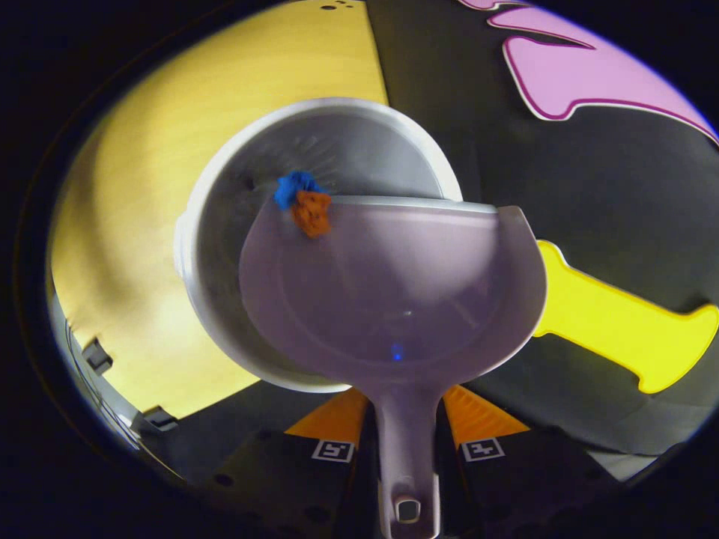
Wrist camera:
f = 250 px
1. How far is the point at [541, 376] from me, looking through this camera (centimetres)?
22.5 cm.
2. How far is the point at [310, 435] from me, looking through this camera (centimetres)?
7.7 cm.
3. How far is the point at [532, 149] from me, looking through this camera (centimetres)?
16.7 cm.
4. How far is the point at [533, 361] from me, looking through this camera (centimetres)?
23.6 cm.
5. How far is the point at [528, 124] from me, looking through this camera (centimetres)?
15.6 cm.
6. How far is the point at [548, 340] from me, looking through this camera (centimetres)?
21.1 cm.
7. please estimate depth for the point at [532, 170]
Use centimetres.
17.9 cm.
